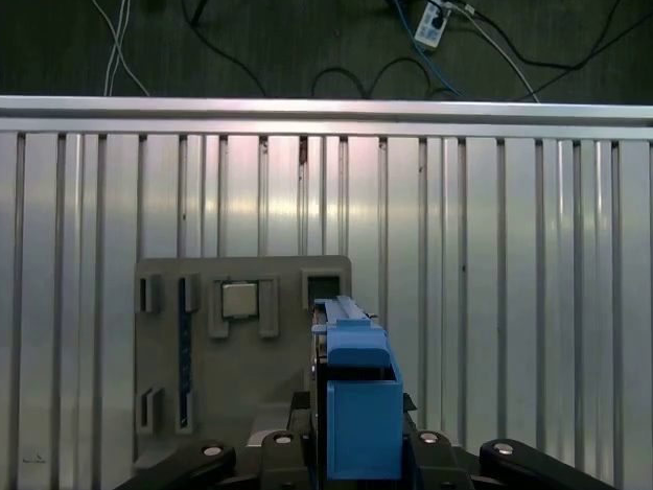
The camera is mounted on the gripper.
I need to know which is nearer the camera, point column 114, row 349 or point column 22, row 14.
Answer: Point column 114, row 349.
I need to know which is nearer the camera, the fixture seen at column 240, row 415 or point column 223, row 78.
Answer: The fixture seen at column 240, row 415.
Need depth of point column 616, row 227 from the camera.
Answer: Roughly 42.8 cm.
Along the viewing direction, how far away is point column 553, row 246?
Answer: Roughly 42.0 cm.
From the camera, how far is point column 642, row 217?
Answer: Roughly 42.5 cm.
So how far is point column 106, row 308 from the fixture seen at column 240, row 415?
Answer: Roughly 16.8 cm.
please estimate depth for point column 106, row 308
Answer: Roughly 40.1 cm.
